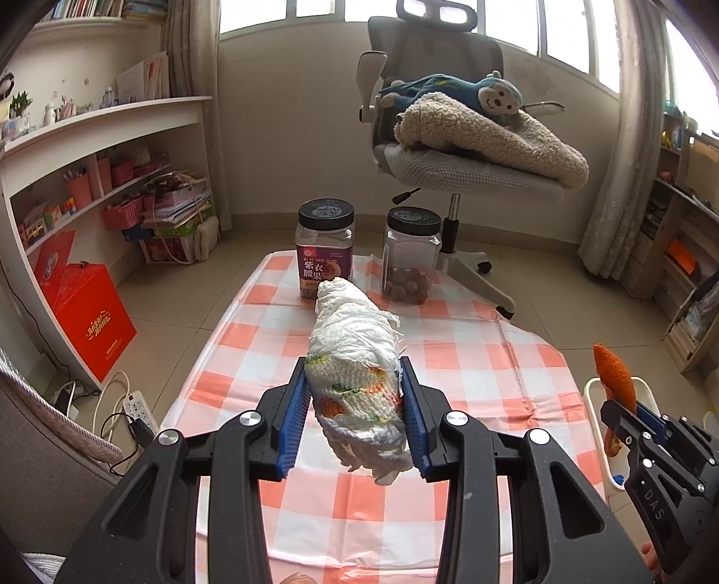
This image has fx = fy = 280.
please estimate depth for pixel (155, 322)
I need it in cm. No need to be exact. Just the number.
82
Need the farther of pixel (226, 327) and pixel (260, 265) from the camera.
pixel (260, 265)
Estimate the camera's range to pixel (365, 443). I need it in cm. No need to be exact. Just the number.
9
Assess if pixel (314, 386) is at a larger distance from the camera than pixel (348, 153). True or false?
False.
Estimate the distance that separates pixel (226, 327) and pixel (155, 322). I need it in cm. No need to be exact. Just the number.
63
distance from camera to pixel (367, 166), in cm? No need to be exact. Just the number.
122
